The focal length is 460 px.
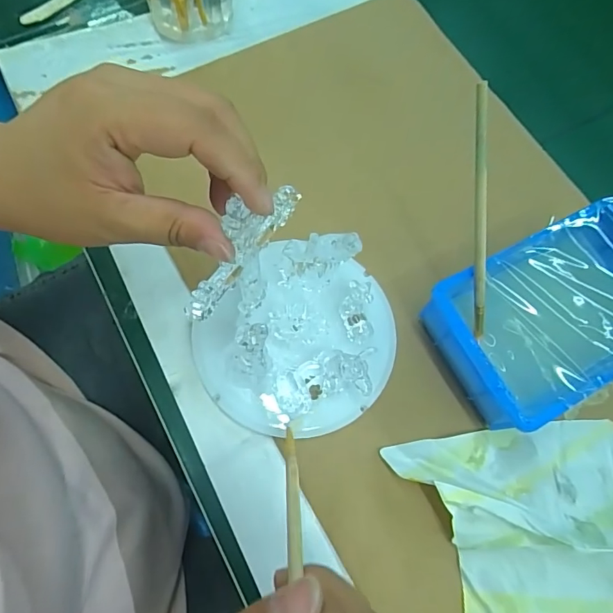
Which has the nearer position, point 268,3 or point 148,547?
point 148,547

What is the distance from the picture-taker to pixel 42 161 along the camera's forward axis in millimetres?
172

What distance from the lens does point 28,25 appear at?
1.255ft

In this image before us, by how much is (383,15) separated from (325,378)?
0.321 m

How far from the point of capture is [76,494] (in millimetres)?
303

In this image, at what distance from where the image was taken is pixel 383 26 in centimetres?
39.0

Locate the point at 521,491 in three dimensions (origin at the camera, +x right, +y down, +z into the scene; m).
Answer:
(0.130, 0.112, 0.277)

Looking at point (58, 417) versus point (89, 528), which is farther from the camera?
point (58, 417)

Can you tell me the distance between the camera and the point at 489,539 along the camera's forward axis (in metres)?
0.258

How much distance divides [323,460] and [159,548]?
0.559 ft

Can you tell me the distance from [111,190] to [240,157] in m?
0.054

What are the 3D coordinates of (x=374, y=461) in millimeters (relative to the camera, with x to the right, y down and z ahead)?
(42, 96, 283)

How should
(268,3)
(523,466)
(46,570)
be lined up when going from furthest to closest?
(268,3) → (523,466) → (46,570)

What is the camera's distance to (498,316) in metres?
0.298

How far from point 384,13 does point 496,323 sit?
11.31 inches

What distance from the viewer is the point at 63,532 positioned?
0.876 ft

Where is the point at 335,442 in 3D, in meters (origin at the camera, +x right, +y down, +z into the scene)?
(0.018, 0.084, 0.284)

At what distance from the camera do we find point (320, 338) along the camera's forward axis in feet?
0.958

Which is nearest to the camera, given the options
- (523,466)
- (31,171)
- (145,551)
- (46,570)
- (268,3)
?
(31,171)

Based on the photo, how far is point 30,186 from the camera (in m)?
0.177

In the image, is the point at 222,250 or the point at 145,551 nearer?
the point at 222,250

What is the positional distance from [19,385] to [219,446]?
17.8 centimetres

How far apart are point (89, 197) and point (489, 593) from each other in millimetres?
292
